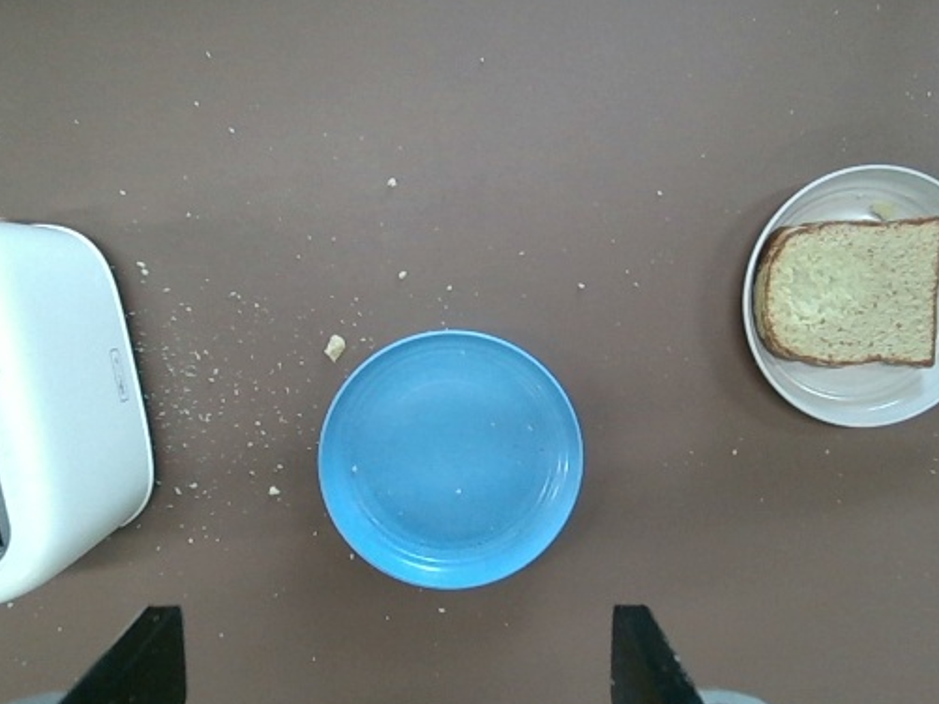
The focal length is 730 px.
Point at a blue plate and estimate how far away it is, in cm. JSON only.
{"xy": [450, 442], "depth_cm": 55.9}
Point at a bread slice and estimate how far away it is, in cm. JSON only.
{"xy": [846, 293], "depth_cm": 54.3}
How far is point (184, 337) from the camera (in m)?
0.549
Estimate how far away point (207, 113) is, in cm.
53.4
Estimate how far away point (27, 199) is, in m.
0.534
